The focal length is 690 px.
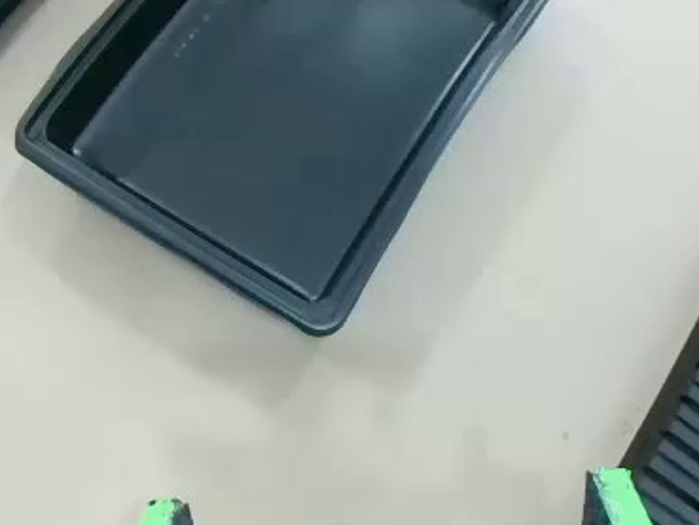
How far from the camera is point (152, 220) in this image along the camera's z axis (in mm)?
223

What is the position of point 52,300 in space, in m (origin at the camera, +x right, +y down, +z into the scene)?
(-0.112, 0.012, 0.243)

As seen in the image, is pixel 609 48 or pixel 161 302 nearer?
pixel 161 302

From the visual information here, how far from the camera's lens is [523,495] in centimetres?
24.3

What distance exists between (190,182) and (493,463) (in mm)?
155

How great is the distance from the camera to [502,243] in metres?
0.262

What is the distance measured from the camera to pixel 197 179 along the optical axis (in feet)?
0.836

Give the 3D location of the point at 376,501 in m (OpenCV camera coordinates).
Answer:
(0.009, 0.086, 0.238)

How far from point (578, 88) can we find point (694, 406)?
0.142 m

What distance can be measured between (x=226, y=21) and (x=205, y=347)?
5.18 inches

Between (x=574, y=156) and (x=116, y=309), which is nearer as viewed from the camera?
(x=116, y=309)

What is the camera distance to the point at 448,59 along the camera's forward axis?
274 millimetres

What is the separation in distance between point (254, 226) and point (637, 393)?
16.3 centimetres

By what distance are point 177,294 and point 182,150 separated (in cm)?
5.5

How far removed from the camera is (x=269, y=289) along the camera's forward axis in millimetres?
222

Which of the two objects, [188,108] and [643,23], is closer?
[188,108]

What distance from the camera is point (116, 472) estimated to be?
0.232 metres

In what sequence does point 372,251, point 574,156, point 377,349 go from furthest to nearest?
point 574,156
point 377,349
point 372,251

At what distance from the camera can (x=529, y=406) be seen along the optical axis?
25.0 cm

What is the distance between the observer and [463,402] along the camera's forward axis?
24.8cm

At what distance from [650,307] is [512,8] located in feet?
0.459

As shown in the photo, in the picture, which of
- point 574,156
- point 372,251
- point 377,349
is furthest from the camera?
point 574,156

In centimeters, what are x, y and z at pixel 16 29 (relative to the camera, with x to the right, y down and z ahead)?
(-14.6, -10.2, 26.4)
